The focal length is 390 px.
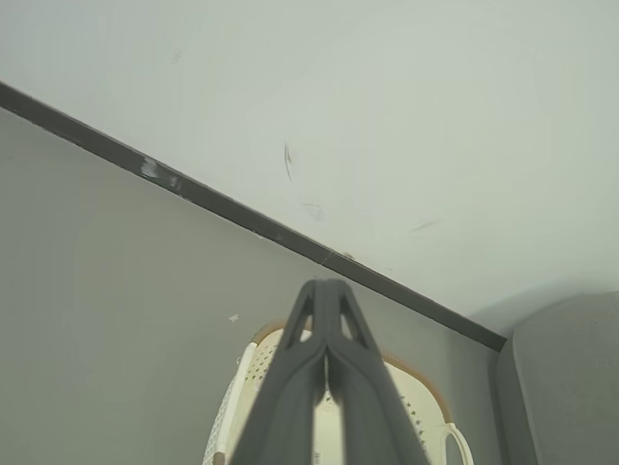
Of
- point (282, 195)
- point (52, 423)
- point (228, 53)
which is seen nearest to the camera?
point (52, 423)

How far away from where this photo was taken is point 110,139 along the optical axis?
631 mm

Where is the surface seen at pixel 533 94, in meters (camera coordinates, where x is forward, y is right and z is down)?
(0.475, 0.285, -0.176)

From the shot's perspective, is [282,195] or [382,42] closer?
[382,42]

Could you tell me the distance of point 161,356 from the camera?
49.5 cm

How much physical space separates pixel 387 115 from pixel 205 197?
0.34 metres

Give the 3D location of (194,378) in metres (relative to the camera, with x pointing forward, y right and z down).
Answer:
(0.498, -0.147, 0.187)

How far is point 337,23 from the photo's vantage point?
46.0 cm

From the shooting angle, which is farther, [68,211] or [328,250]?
[328,250]

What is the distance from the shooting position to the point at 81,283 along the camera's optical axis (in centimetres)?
50.1

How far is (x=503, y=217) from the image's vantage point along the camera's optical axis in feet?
2.04

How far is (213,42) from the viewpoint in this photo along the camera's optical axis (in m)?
0.50

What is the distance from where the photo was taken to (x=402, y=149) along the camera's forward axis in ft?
1.85

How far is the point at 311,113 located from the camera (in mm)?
548

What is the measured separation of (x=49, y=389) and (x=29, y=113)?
429 mm

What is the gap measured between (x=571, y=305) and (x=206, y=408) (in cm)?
58.8

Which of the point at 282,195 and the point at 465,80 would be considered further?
the point at 282,195

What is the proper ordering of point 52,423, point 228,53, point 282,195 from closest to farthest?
point 52,423
point 228,53
point 282,195

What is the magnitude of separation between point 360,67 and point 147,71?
29.3 cm

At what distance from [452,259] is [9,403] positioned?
2.178 ft

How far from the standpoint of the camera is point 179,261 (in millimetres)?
593

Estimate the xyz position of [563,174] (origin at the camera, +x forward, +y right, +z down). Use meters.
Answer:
(0.547, 0.375, -0.085)

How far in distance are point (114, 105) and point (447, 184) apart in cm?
51.8
